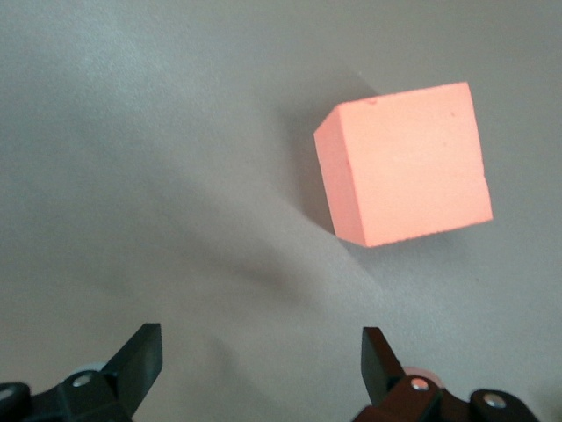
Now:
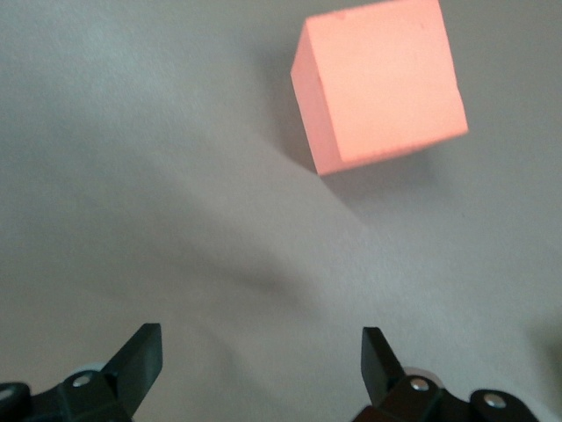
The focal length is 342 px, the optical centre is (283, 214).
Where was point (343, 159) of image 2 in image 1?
[368, 243]
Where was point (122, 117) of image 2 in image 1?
[145, 171]
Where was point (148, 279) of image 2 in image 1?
[163, 332]
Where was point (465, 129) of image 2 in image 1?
[490, 218]
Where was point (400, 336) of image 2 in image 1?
hidden
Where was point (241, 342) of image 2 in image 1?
[251, 398]
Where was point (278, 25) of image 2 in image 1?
[304, 84]
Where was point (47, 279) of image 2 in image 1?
[63, 328]
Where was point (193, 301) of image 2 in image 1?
[206, 356]
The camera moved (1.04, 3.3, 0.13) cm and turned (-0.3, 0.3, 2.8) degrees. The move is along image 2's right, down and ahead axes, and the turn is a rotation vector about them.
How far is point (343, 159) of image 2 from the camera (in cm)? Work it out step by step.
Same point in image 1: (368, 243)
Lens distortion: small
With the camera's turn undone = (368, 243) rotated by (0.3, -0.3, -2.8) degrees = (367, 237)
Disparity in y = 237 - 159 = 78 px
Pixels from centre = 237 - 214 = 23 px
Depth = (focal length * move down - pixels from centre * move ahead) / disparity = (342 * 3.3 - 23 * 0.13) / 78 = (1128.6 - 2.99) / 78 = 1125.61 / 78 = 14.4 cm
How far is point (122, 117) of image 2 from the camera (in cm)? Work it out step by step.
Same point in image 1: (145, 171)
Lens distortion: small
With the camera's turn undone = (145, 171) rotated by (0.3, -0.3, -2.8) degrees = (141, 176)
Disparity in y = 176 - 117 = 59 px
Pixels from centre = 176 - 214 = -38 px
Depth = (focal length * move down - pixels from centre * move ahead) / disparity = (342 * 3.3 - (-38) * 0.13) / 59 = (1128.6 - (-4.94)) / 59 = 1133.54 / 59 = 19.2 cm
